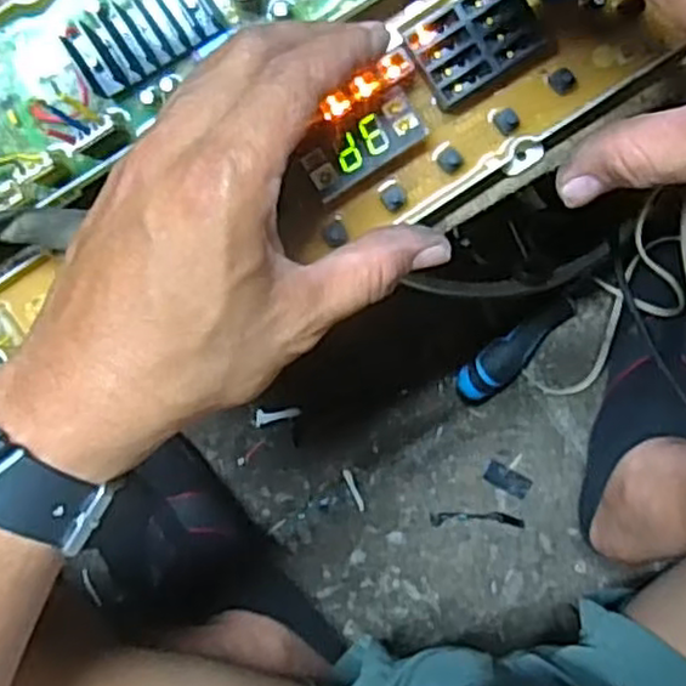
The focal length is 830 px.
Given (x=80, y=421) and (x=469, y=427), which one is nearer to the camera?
(x=80, y=421)

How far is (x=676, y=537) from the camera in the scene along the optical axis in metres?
0.557

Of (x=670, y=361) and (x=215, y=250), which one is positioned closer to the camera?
(x=215, y=250)

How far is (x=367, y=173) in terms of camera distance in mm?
321

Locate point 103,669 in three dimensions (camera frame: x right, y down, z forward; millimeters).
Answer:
(-105, 141, 390)

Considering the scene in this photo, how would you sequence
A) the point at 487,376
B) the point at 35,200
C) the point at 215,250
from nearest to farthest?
the point at 215,250, the point at 35,200, the point at 487,376

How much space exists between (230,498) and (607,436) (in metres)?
0.306

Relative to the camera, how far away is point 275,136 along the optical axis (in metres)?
0.244

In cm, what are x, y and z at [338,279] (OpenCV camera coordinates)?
(-0.1, -2.2, 27.6)

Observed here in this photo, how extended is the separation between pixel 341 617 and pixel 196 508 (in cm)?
16.0

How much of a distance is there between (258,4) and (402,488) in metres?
0.468

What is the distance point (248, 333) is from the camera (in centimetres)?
25.8

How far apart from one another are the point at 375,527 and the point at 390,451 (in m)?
0.065

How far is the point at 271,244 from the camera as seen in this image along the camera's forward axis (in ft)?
0.840

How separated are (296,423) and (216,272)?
1.489 ft

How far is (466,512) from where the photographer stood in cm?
70.3

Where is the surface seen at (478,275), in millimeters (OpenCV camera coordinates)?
(98, -51, 586)

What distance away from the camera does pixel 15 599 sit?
10.12 inches

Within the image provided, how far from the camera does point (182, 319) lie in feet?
0.806

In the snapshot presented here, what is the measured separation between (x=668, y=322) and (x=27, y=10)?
1.592 feet

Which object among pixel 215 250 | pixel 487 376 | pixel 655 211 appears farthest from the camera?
pixel 487 376

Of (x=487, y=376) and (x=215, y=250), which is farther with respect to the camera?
(x=487, y=376)

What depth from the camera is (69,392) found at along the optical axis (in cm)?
24.9
